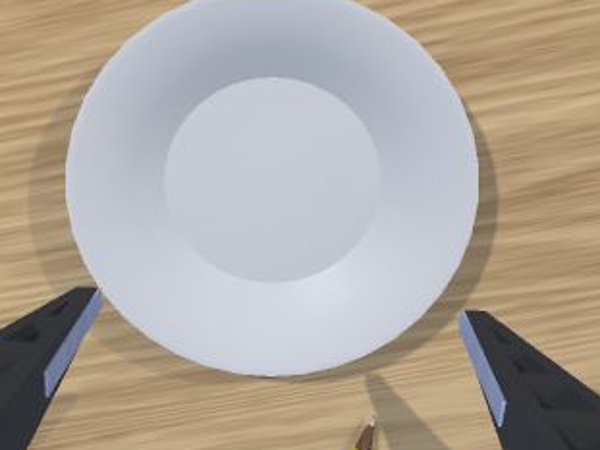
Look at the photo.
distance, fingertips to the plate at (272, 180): 11.3 cm
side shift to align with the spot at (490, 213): 7.7 cm right
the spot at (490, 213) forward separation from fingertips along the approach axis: 12.0 cm
